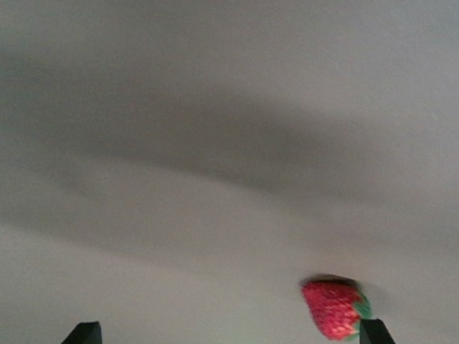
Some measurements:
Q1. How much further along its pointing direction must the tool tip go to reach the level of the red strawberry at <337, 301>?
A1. About 3.0 in.

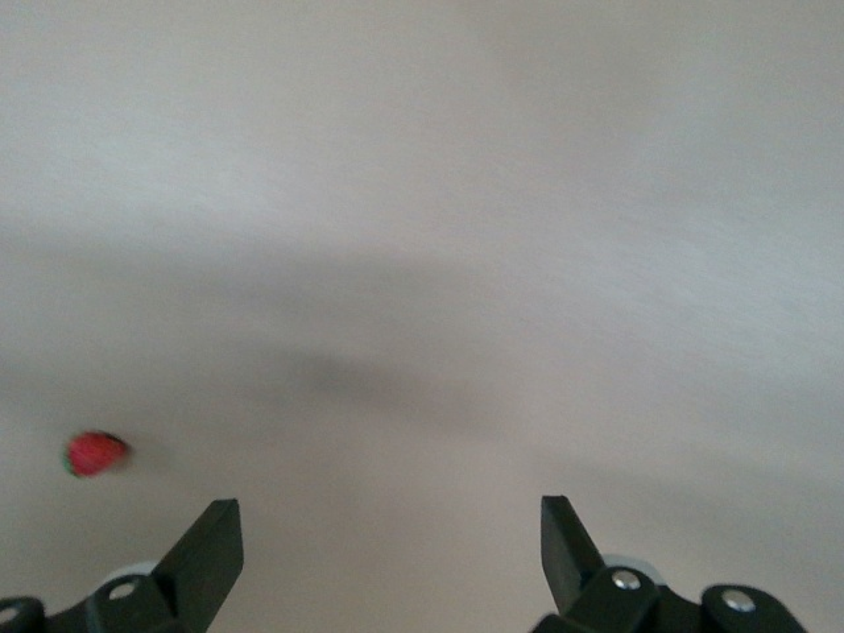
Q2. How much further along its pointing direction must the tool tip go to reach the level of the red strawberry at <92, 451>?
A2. About 7.0 in.

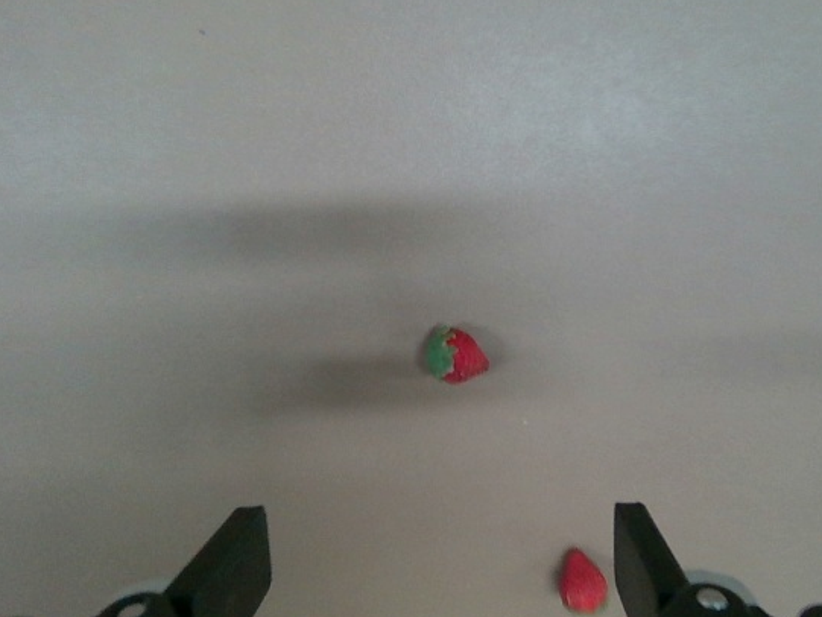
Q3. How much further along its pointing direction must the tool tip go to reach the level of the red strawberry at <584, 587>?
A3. About 7.3 in.

